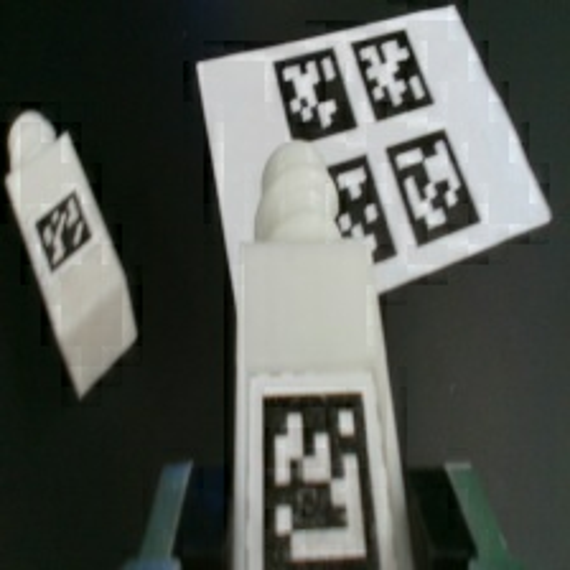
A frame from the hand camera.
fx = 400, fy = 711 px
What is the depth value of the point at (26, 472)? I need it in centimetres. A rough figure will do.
about 18 cm

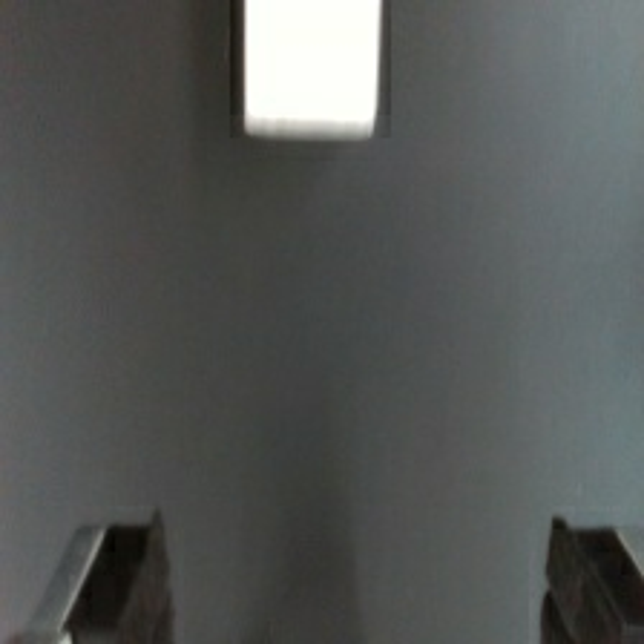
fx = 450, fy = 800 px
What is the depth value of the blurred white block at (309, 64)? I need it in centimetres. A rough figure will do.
about 10 cm

